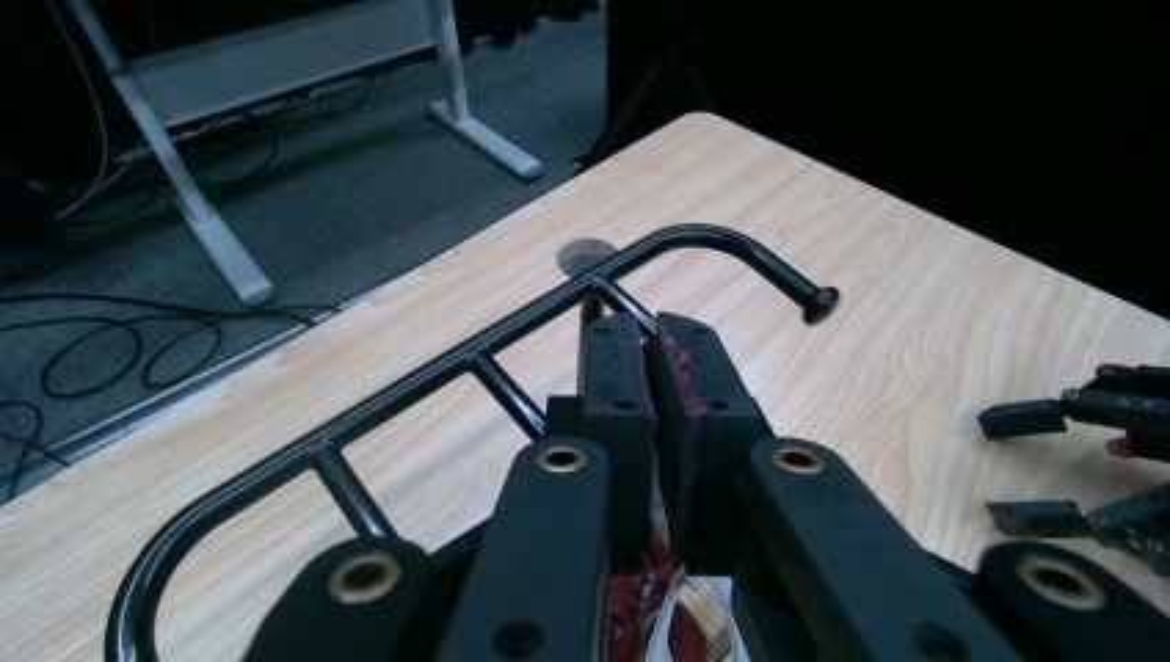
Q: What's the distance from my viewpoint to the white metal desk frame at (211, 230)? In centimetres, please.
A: about 138.8 centimeters
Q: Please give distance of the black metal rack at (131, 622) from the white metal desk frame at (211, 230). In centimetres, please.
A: about 152.4 centimeters
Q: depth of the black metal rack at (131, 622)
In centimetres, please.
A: about 11.5 centimeters
